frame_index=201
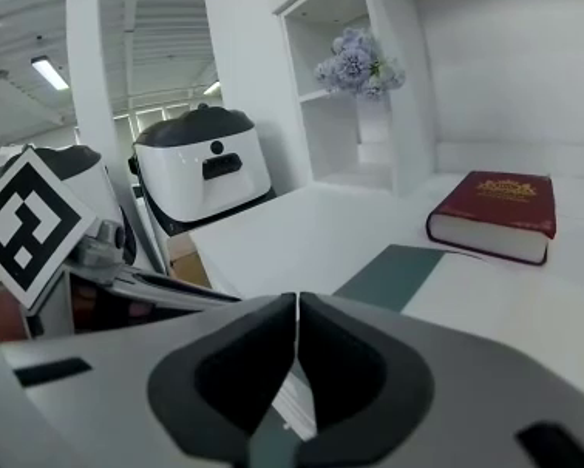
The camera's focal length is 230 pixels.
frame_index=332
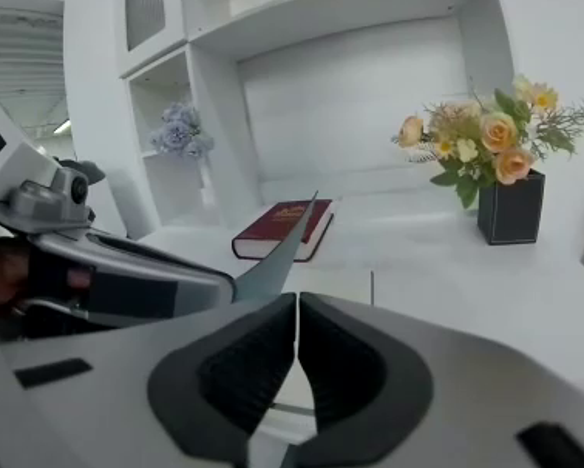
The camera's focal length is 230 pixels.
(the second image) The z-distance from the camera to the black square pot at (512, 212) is 0.29 meters.
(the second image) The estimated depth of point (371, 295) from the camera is 0.32 meters.
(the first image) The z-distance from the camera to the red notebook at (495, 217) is 0.24 meters.
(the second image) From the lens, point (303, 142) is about 0.70 meters away.
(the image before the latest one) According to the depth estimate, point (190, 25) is 2.18 meters from the camera.
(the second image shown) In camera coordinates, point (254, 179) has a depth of 0.77 meters.
